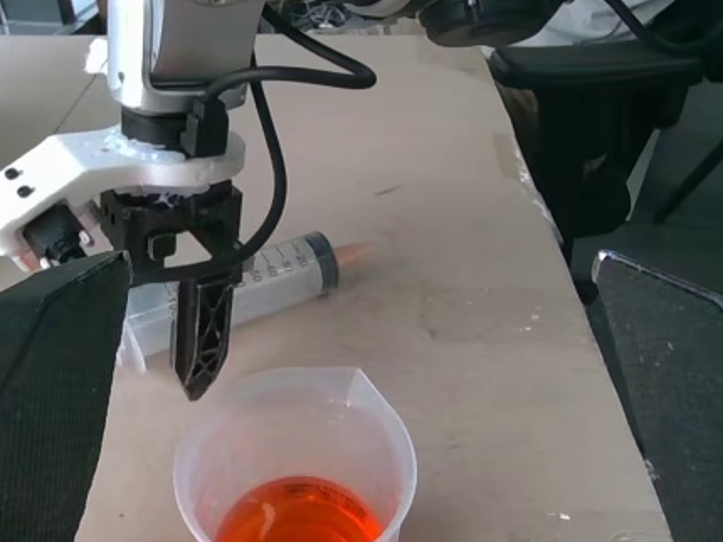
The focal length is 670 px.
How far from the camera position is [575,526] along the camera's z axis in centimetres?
28.7

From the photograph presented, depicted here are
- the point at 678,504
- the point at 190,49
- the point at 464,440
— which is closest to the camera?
the point at 678,504

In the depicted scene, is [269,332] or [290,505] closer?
[290,505]

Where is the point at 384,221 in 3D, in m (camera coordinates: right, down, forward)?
(0.015, -0.033, 0.439)

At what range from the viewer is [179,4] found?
230 millimetres

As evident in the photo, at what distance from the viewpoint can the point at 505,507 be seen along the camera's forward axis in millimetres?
291

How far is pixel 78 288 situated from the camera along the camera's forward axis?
77 millimetres

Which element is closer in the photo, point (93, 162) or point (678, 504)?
point (678, 504)

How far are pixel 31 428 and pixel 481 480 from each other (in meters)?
0.261

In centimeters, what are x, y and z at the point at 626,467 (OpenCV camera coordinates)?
(11.8, 8.7, 31.1)

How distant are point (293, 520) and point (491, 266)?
0.210 meters

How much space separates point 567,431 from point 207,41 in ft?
0.780

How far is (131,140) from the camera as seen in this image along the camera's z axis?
267 mm

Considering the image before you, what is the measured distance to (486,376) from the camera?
0.348 metres

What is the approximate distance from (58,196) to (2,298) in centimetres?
19.2

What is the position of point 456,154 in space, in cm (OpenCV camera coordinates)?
(7.2, -8.9, 50.9)

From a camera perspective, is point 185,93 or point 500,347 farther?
point 500,347

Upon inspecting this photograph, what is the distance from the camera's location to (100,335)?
0.084m

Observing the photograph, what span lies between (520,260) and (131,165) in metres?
0.252

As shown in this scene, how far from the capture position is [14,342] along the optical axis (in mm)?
65

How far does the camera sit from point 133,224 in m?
0.266

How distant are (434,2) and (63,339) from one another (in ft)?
0.840

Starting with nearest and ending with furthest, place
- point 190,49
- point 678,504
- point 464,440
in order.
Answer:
point 678,504 < point 190,49 < point 464,440
